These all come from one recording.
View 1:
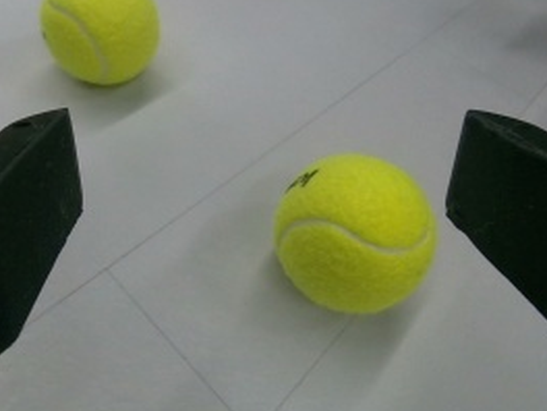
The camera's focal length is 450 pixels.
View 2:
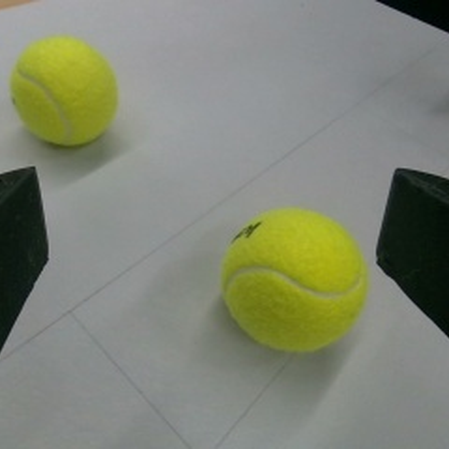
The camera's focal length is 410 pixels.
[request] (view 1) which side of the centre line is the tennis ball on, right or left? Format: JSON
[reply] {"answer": "right"}
